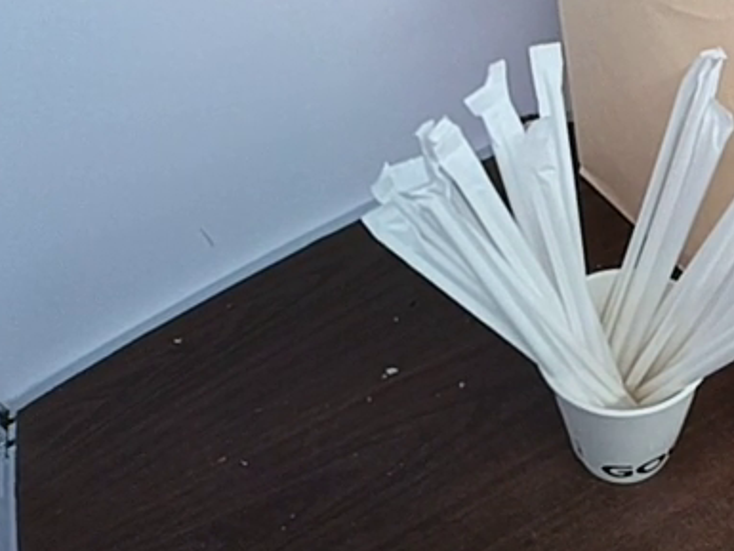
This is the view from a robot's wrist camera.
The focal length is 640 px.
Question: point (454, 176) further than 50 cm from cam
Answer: No.

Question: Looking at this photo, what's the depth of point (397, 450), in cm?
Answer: 41.5 cm.

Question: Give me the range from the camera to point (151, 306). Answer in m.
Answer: 0.613 m.

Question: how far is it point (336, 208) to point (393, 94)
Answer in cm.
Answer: 12.4 cm.

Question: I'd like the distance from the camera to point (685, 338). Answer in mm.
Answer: 264 mm.

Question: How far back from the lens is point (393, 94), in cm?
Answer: 56.4 cm.

